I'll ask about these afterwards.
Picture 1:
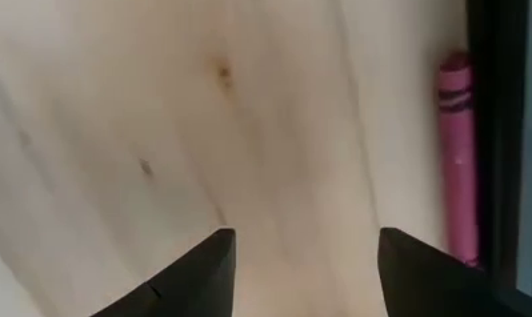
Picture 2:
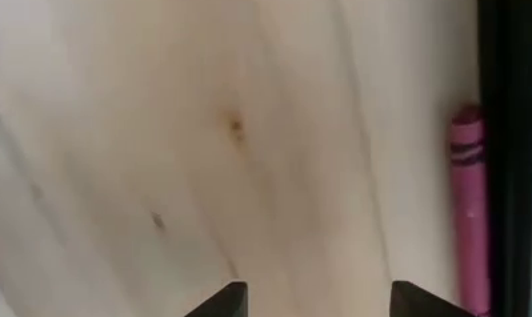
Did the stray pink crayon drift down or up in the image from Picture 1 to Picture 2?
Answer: Down
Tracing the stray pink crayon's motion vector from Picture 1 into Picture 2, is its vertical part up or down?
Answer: Down
